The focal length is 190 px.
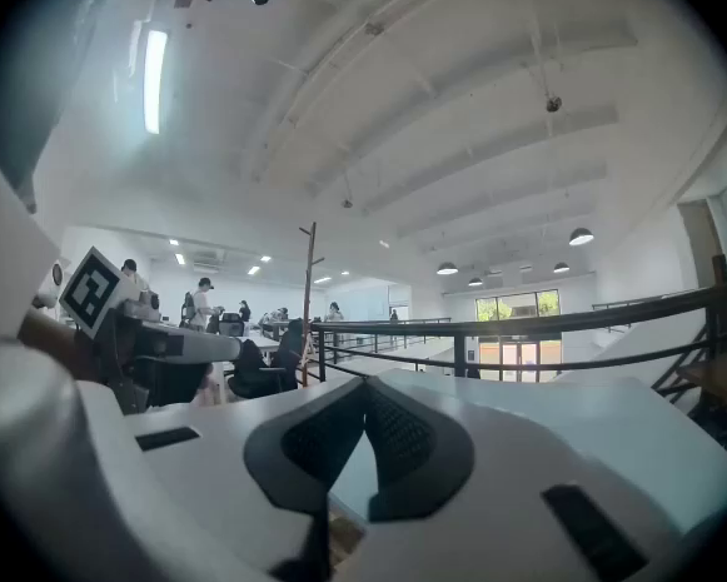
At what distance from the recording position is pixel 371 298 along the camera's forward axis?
18.377 feet

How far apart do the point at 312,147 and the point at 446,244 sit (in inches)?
172.38

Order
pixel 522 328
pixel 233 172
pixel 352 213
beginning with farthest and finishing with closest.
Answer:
pixel 352 213 → pixel 233 172 → pixel 522 328

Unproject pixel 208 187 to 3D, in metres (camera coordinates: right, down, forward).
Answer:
(-2.746, -1.804, 2.516)

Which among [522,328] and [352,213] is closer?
[522,328]

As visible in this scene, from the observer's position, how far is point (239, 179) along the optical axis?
2.79 m

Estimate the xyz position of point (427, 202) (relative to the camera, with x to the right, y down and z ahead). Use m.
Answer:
(1.516, -2.120, 4.093)

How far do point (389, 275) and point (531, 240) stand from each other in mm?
4317

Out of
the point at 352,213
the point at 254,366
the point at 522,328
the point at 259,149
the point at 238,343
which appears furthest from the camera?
the point at 352,213

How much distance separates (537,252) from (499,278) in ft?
4.93

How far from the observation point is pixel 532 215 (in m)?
3.51

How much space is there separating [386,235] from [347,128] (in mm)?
3183

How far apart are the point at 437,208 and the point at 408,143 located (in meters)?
2.00

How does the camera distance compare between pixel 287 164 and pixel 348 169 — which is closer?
pixel 287 164

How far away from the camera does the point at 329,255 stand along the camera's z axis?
178.82 inches

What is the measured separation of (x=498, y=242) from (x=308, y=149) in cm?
533.8

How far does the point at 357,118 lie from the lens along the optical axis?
83.26 inches

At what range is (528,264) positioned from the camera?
186.33 inches

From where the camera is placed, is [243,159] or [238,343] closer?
[238,343]

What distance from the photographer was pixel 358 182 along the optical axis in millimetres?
3522

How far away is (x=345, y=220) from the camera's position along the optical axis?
4427 millimetres

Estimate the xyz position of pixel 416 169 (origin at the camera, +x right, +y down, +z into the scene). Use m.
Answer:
(1.023, -2.386, 3.229)

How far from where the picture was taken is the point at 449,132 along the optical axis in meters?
2.29
